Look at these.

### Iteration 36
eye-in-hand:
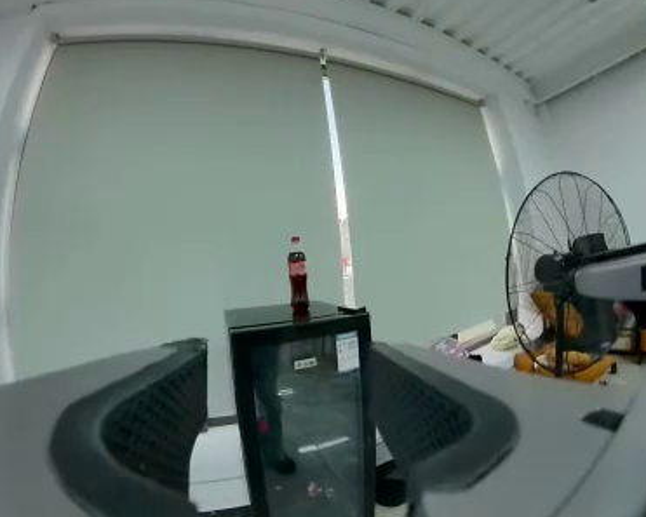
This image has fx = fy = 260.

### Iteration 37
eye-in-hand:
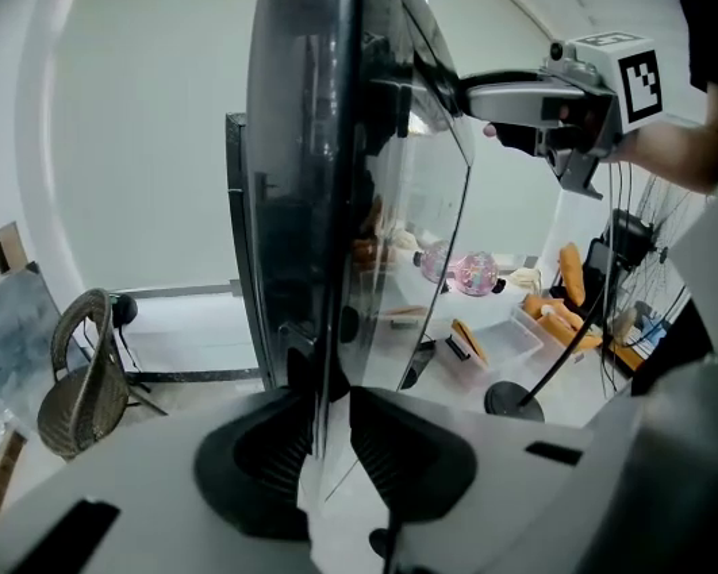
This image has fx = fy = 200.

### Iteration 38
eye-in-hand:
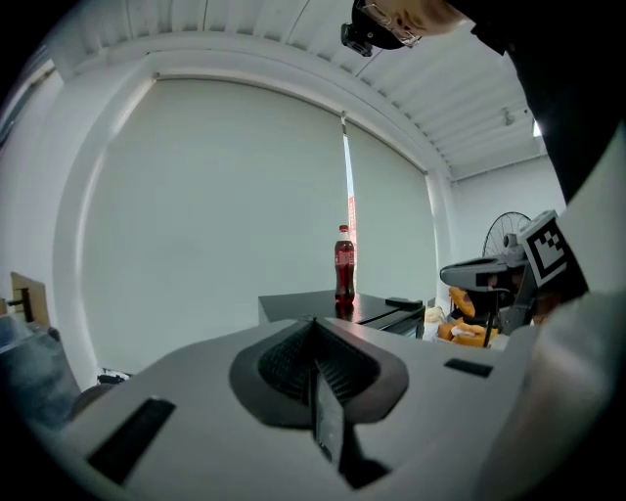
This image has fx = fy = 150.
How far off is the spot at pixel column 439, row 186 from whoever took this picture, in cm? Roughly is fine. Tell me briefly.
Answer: Depth: 178 centimeters.
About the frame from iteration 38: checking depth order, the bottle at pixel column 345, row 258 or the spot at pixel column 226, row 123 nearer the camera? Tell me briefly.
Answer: The bottle at pixel column 345, row 258 is the nearer one.
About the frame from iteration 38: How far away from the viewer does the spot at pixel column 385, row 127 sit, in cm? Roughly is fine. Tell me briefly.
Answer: I'd say 124 centimeters.
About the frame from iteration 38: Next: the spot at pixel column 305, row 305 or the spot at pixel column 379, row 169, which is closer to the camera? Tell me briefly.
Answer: The spot at pixel column 305, row 305 is nearer.
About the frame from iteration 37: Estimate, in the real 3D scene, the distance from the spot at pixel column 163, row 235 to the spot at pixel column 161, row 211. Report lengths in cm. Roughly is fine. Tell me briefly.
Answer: Approximately 11 centimeters.
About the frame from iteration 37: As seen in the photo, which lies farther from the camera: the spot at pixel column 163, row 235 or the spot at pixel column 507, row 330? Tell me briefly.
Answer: Looks like the spot at pixel column 507, row 330.
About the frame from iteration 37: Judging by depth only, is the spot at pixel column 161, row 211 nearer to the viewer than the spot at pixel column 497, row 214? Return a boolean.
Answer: true
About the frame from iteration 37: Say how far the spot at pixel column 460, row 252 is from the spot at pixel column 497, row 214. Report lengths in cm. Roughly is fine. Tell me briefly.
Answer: Close to 38 centimeters.
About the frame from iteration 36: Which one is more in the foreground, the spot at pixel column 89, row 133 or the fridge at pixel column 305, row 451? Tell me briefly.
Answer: The fridge at pixel column 305, row 451, by the look of it.
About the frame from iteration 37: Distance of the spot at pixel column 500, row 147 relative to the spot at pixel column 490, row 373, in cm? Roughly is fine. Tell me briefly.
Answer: roughly 128 centimeters
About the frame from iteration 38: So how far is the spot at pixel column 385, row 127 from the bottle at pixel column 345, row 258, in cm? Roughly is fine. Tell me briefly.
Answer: Approximately 171 centimeters.
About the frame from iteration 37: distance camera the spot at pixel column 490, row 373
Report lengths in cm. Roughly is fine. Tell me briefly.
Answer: Estimated at 98 centimeters.
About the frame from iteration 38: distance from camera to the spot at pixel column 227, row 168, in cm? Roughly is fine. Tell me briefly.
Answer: The camera is 67 centimeters from the spot at pixel column 227, row 168.
